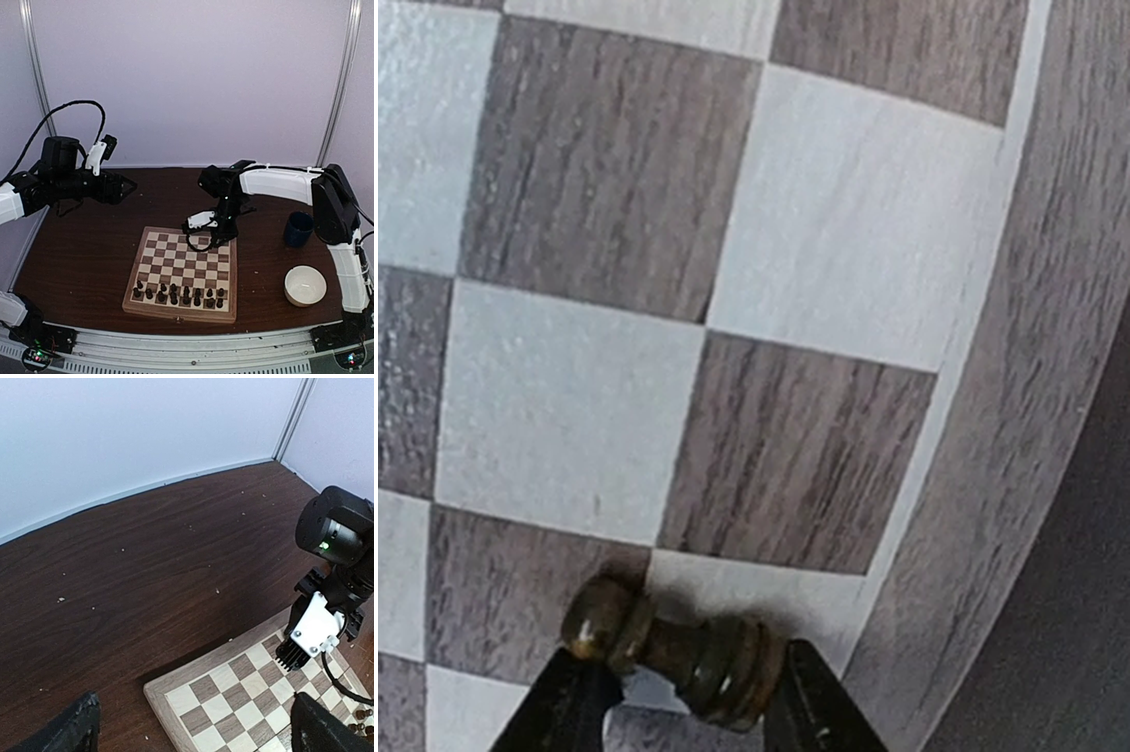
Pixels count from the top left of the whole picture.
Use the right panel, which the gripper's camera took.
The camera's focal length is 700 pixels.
the board located at column 583, row 225 lateral side - left
